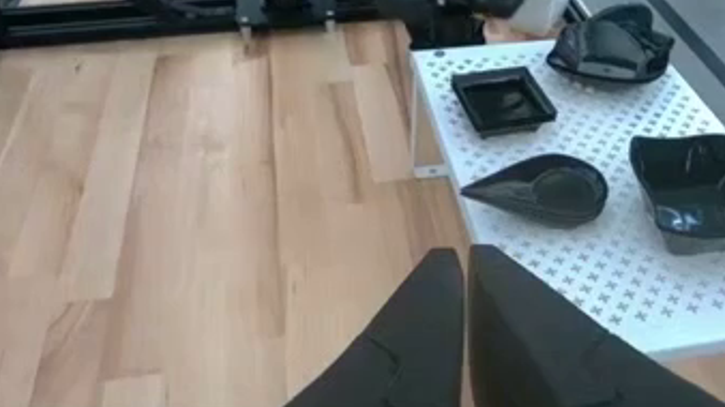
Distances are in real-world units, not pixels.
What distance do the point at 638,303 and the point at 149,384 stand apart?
1.154 ft

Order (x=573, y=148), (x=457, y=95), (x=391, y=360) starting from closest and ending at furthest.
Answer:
1. (x=391, y=360)
2. (x=573, y=148)
3. (x=457, y=95)

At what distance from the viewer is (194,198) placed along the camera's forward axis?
667 millimetres

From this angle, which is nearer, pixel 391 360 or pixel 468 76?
pixel 391 360

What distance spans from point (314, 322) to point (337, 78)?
0.338 m

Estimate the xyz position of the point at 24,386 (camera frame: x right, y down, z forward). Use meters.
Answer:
(-0.248, 0.134, 0.534)

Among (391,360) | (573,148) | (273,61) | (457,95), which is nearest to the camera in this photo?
(391,360)

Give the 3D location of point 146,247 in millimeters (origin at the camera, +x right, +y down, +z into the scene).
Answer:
(-189, 38, 625)

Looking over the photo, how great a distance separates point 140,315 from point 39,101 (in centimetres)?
34.3

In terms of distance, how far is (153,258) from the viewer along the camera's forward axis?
61.7cm

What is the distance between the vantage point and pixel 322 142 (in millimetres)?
721

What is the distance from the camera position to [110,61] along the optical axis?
2.744ft

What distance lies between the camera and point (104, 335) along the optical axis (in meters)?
0.562

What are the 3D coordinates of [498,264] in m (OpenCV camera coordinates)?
(0.019, 0.008, 0.095)

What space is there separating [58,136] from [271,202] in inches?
10.01

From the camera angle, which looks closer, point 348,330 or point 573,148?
point 573,148

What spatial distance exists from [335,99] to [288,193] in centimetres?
15.4

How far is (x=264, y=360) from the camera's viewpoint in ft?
1.778

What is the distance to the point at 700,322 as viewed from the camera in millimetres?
391

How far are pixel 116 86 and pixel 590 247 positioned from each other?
0.585 meters

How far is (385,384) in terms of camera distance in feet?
0.210

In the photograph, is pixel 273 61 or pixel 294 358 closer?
pixel 294 358

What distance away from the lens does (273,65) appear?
0.823 metres
